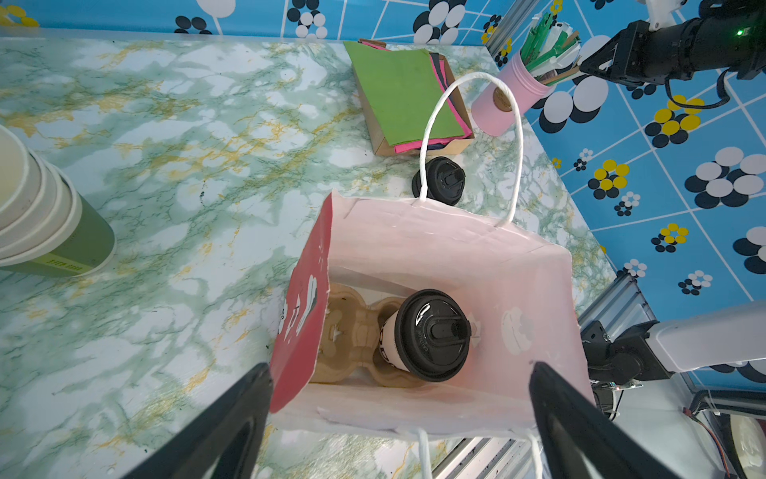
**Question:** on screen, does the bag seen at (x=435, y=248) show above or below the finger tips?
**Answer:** above

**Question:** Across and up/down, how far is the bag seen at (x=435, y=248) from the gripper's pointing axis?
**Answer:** right 38 mm / down 50 mm

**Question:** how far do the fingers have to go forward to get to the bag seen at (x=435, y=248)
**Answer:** 160 mm

